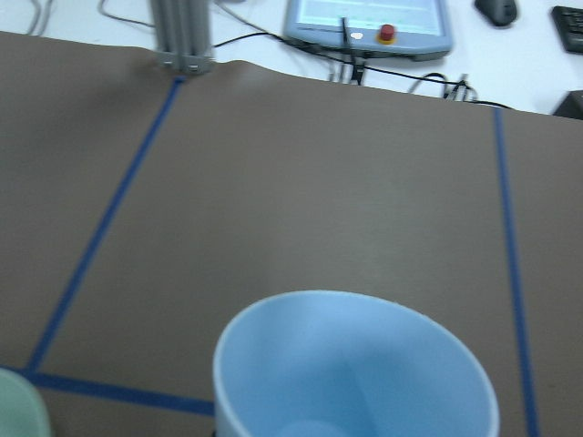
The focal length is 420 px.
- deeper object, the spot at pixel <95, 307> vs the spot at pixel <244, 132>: spot at pixel <244, 132>
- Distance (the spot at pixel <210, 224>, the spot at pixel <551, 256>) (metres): 0.334
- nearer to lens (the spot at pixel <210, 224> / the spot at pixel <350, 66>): spot at pixel <210, 224>
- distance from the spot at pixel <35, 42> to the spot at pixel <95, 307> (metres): 0.393
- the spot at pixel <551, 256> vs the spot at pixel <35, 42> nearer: spot at pixel <551, 256>
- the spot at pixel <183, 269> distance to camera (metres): 0.380
